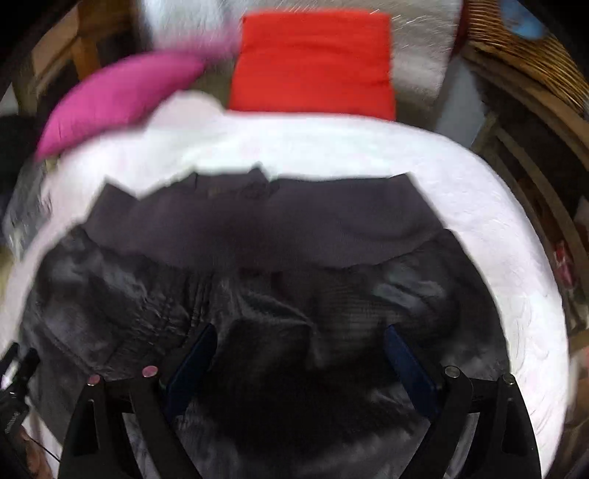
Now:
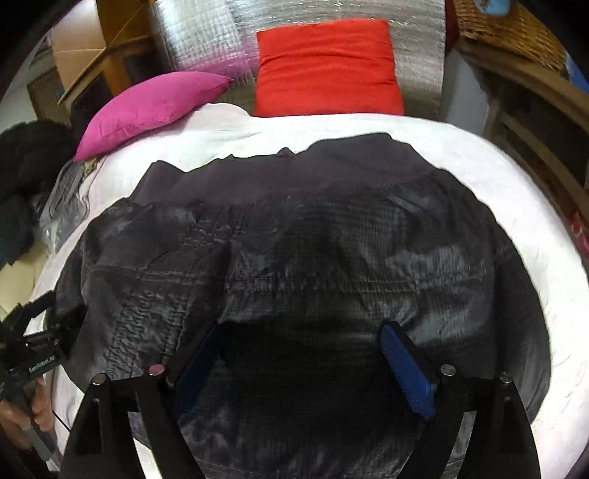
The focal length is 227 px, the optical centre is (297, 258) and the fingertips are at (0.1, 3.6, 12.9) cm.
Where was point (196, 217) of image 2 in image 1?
[148, 288]
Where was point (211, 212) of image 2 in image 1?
[164, 283]
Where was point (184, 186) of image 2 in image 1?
[137, 224]
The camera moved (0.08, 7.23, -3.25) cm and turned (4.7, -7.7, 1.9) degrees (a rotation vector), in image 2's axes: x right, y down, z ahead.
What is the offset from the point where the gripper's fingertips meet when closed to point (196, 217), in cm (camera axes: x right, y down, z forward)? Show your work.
Match in image 1: (148, 288)
Lens distortion: too large to triangulate
Depth by eye: about 18.5 cm
Right of the camera: about -9.0 cm
Down from the camera: about -3.7 cm
From the fingertips = (right, down, depth) - fingertips = (-9.0, -3.7, 18.5) - (0.1, 3.6, 12.9) = (-9.1, -7.3, 5.6) cm
Between the fingers? no
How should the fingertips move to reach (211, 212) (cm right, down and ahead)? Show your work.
Match in image 1: (164, 283)
Lens distortion: significant, but it mostly cancels in the depth
With the camera's turn undone = (164, 283) rotated by (-4.7, 7.7, -1.9) degrees = (202, 304)
Parallax in y = 304 - 212 = 92 px
Pixels from centre = 304 - 258 = 46 px
Depth = (focal length * move down - pixels from centre * move ahead) / parallax = (227 * 7.23 - 46 * (-3.25)) / 92 = (1641.21 - (-149.5)) / 92 = 1790.71 / 92 = 19.5 cm
Right of the camera: about -7.9 cm
Down from the camera: about -4.3 cm
From the fingertips = (right, down, depth) - fingertips = (-7.9, -4.3, 19.5) - (0.1, 3.6, 12.9) = (-8.0, -7.9, 6.6) cm
Between the fingers? no
